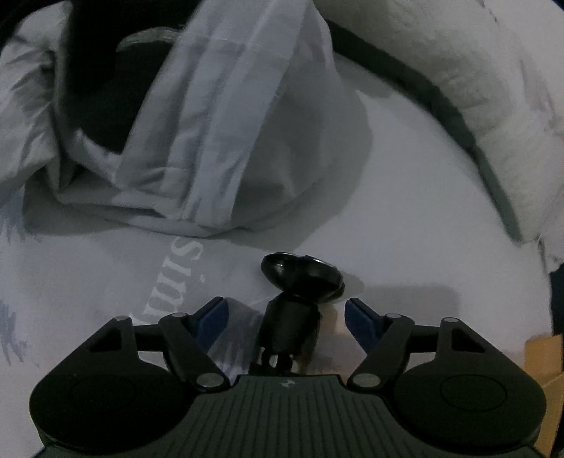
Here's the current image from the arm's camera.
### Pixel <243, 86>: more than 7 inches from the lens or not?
no

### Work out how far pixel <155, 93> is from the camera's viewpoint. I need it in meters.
0.09 meters

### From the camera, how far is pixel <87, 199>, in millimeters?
108 millimeters

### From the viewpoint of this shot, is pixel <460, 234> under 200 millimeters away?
no

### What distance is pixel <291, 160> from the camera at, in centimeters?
14 centimeters

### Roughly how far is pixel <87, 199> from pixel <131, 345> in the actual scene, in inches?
4 inches

